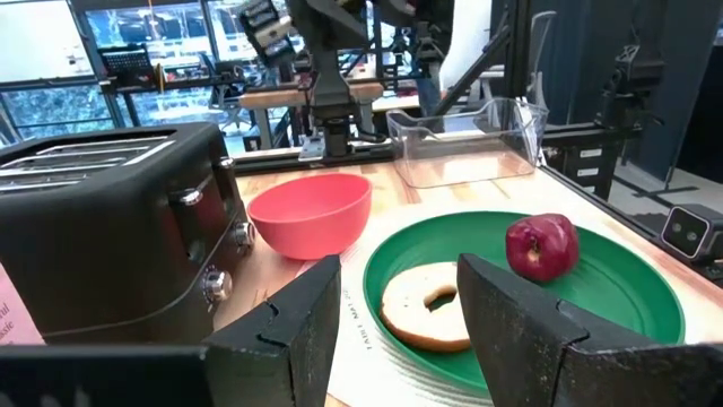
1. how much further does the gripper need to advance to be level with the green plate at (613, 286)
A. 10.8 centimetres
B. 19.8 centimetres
B. 19.8 centimetres
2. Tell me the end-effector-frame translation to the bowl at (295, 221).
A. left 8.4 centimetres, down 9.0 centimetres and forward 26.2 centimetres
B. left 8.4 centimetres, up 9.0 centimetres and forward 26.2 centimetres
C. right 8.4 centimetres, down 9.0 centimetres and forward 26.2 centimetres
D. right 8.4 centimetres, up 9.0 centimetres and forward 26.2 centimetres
A. left 8.4 centimetres, down 9.0 centimetres and forward 26.2 centimetres
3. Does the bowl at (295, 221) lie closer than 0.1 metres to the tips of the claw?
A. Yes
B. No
B. No
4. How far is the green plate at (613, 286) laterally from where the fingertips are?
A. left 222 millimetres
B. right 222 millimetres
B. right 222 millimetres
